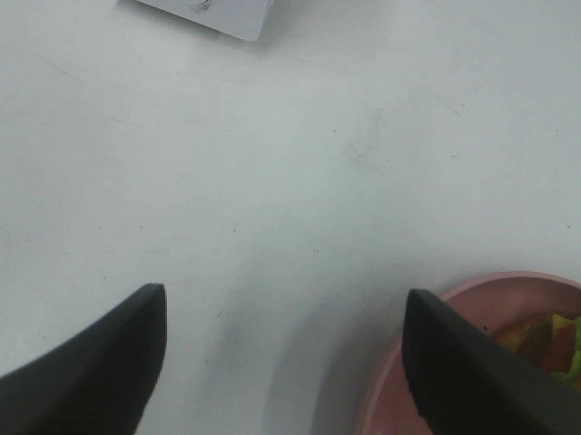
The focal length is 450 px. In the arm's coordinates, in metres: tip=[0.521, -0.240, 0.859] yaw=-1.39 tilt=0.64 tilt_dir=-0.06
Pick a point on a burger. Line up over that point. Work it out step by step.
Burger: at (555, 337)
Going straight down, the gripper lands at: (246, 318)
Gap right in the image ≈ 0.139 m
Gap up in the image ≈ -0.008 m
Image right, in the arm's axes = (cos(yaw), sin(yaw)) = (cos(-1.39), sin(-1.39)) = (0.180, -0.984)
Image up, in the arm's axes = (-sin(yaw), cos(yaw)) = (0.984, 0.180)
Move = gap right × image right + gap up × image up = 0.139 × (0.180, -0.984) + (-0.008) × (0.984, 0.180) = (0.017, -0.138) m
New position = tip + move = (0.521, -0.240) + (0.017, -0.138) = (0.538, -0.378) m
Length of the move = √(0.017² + (-0.138)²) = 0.139 m
Lined up before the move (within 0.02 m)? 0.139 ≥ 0.02, so no
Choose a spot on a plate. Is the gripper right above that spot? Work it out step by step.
Plate: at (392, 404)
Going straight down, the gripper lands at: (246, 318)
Gap right in the image ≈ 0.069 m
Gap up in the image ≈ -0.039 m
Image right, in the arm's axes = (cos(yaw), sin(yaw)) = (cos(-1.39), sin(-1.39)) = (0.180, -0.984)
Image up, in the arm's axes = (-sin(yaw), cos(yaw)) = (0.984, 0.180)
Move = gap right × image right + gap up × image up = 0.069 × (0.180, -0.984) + (-0.039) × (0.984, 0.180) = (-0.026, -0.075) m
New position = tip + move = (0.521, -0.240) + (-0.026, -0.075) = (0.495, -0.315) m
Length of the move = √((-0.026)² + (-0.075)²) = 0.079 m
Lined up (within 0.02 m)? 0.079 ≥ 0.02, so no
